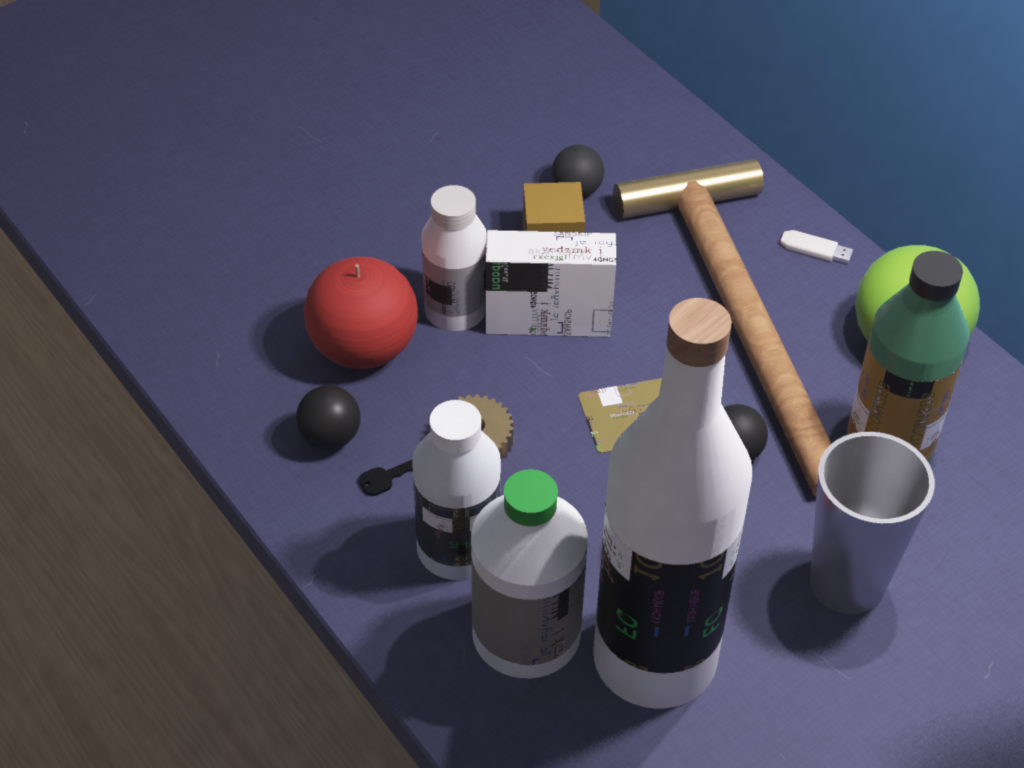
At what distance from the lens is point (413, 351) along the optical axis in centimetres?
124.2

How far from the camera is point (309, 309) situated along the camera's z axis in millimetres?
1197

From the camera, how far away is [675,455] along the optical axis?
901mm

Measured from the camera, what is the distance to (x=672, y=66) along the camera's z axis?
1923 millimetres

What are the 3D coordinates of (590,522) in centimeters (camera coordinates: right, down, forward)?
(5.1, 9.0, 114.8)

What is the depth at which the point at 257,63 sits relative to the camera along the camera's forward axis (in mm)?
1445

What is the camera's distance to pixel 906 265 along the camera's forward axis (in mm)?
1197

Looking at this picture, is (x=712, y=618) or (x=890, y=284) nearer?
(x=712, y=618)

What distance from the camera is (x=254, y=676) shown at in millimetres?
2075

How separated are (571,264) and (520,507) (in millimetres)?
269

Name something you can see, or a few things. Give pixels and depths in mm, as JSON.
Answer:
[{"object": "bottle", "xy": [454, 261], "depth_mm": 1202}]

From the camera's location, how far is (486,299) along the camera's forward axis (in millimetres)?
1226

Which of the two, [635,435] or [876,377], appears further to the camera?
[876,377]

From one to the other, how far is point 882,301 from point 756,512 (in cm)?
17.1

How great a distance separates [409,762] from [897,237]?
0.80 m

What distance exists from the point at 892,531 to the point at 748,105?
0.90 metres

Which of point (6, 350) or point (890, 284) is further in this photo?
point (6, 350)

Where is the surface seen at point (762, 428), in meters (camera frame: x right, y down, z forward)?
(0.164, 0.029, 1.158)
